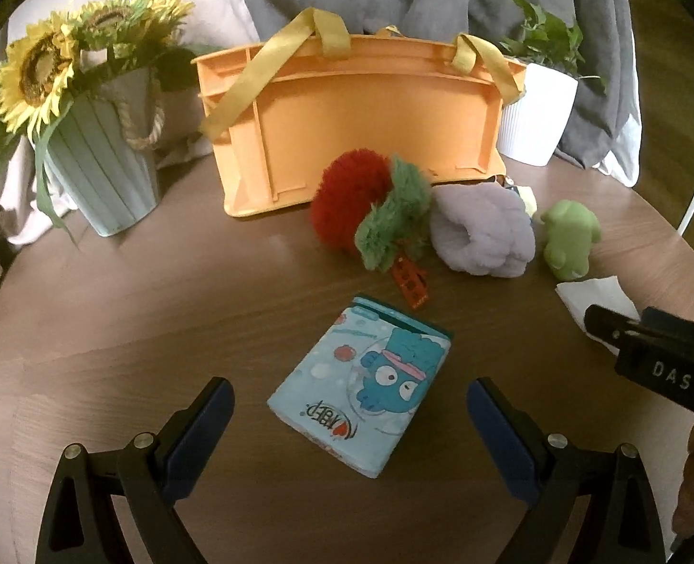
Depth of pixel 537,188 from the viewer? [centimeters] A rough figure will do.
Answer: roughly 29 centimeters
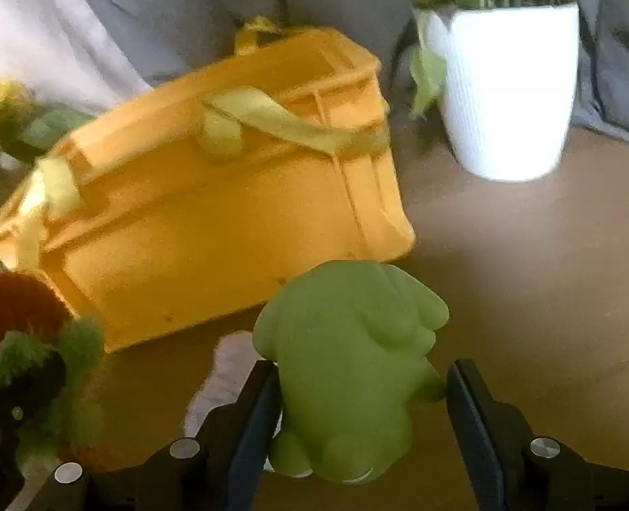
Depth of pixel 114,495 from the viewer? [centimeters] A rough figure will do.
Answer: roughly 7 centimeters
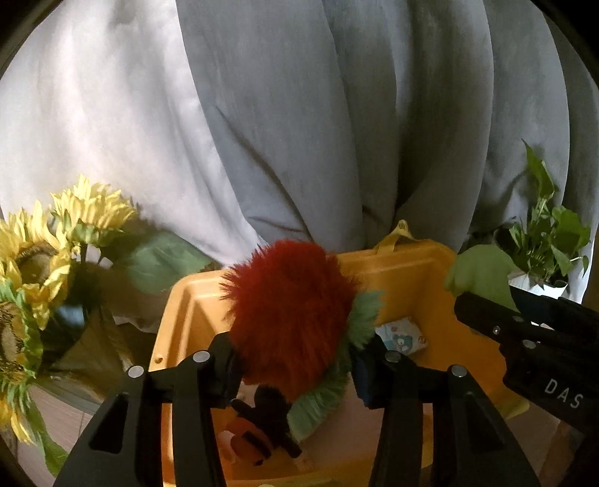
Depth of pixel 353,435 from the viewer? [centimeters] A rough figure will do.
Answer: roughly 18 centimeters
